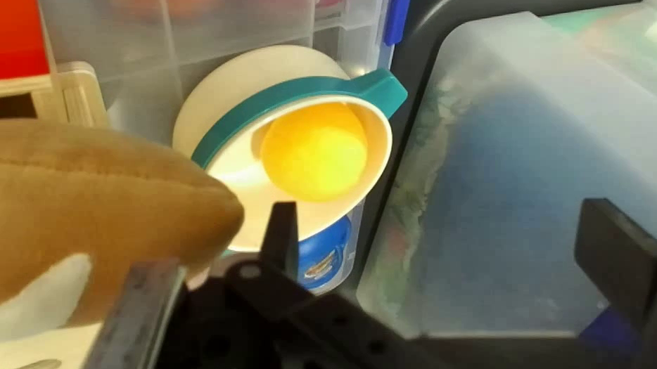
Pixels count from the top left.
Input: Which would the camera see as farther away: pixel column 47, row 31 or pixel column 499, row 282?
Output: Pixel column 499, row 282
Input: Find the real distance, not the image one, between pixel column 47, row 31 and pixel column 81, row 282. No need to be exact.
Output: About 6 inches
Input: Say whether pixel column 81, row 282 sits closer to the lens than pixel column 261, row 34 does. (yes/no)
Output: Yes
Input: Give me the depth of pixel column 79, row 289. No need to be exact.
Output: About 5 inches
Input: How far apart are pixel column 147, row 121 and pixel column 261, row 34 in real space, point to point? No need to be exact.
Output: About 3 inches
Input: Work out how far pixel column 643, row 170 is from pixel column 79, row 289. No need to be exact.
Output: About 12 inches
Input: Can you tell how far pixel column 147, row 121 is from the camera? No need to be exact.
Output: About 12 inches
